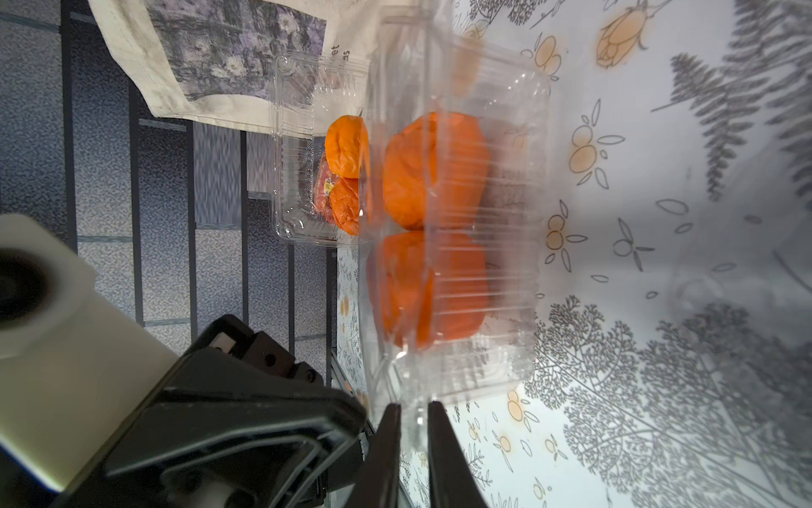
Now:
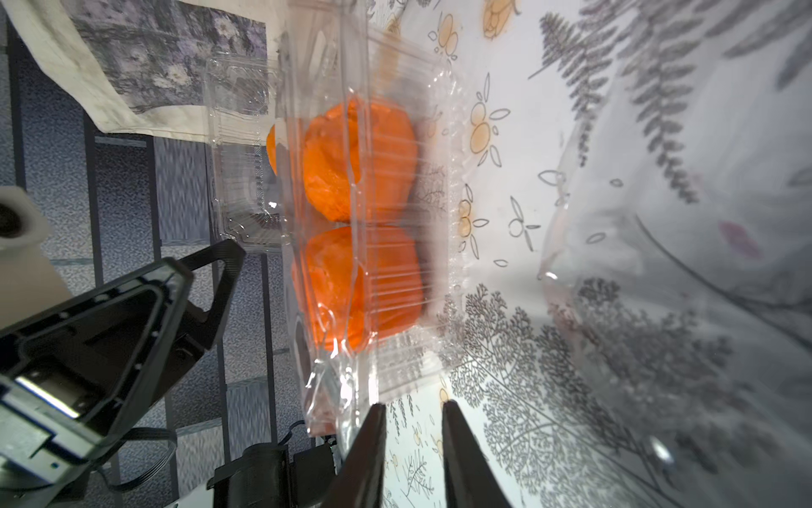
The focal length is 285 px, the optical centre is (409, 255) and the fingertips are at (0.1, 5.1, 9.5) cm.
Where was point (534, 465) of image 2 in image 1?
[626, 467]
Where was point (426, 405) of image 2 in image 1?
[488, 403]
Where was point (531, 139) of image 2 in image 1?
[649, 168]
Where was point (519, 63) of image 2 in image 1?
[640, 95]
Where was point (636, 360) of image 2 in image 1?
[760, 381]
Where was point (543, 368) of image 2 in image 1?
[646, 380]
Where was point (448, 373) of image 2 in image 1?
[520, 375]
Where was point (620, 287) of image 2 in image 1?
[750, 314]
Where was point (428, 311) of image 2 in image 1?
[499, 315]
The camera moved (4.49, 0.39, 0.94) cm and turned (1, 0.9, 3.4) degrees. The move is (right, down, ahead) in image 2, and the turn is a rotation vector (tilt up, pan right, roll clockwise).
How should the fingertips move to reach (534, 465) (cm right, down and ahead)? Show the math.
Same point in image 1: (626, 467)
Lens distortion: small
Without the rotation = (626, 467) rotated by (-1, -0.9, -3.4) degrees = (634, 459)
Shift in x = 634 - 534 = 100 px
Pixels from centre = 634 - 409 = 225 px
Depth = (focal length × move right - pixels from centre × move ahead) / shift = (285 × 4.49 - 225 × 0.94) / 100 = (1279.65 - 211.5) / 100 = 1068.15 / 100 = 10.7 cm
Right of the camera ≈ 4.7 cm
Down from the camera ≈ 7.4 cm
Offset = (right, down, depth) - fingertips = (4.7, 7.4, 10.7) - (0.1, 5.1, 9.5) = (4.6, 2.3, 1.2) cm
If I closed now, would that point be between the fingertips? no
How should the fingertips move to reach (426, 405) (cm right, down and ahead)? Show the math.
Same point in image 1: (488, 403)
Lens distortion: small
Without the rotation = (488, 403) rotated by (-1, -0.9, -3.4) degrees = (493, 404)
Shift in x = 493 - 426 = 67 px
Pixels from centre = 493 - 409 = 84 px
Depth = (focal length × move right - pixels from centre × move ahead) / shift = (285 × 4.49 - 84 × 0.94) / 67 = (1279.65 - 78.96) / 67 = 1200.69 / 67 = 17.9 cm
Right of the camera ≈ 1.1 cm
Down from the camera ≈ 8.7 cm
Offset = (right, down, depth) - fingertips = (1.1, 8.7, 17.9) - (0.1, 5.1, 9.5) = (1.0, 3.6, 8.4) cm
If I closed now, would that point be between the fingertips? no
